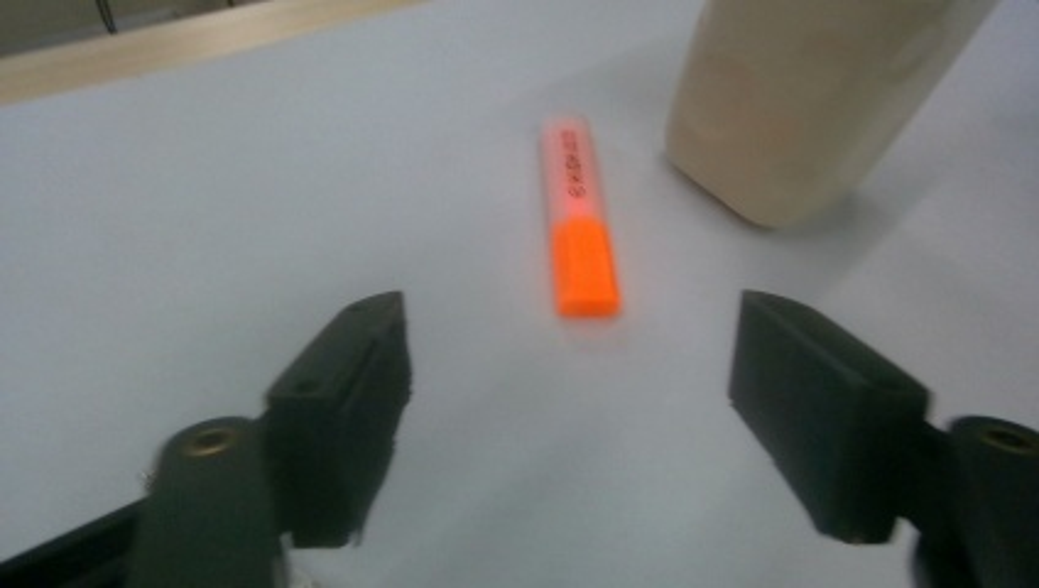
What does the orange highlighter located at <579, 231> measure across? ~23mm
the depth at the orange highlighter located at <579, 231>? ~215mm
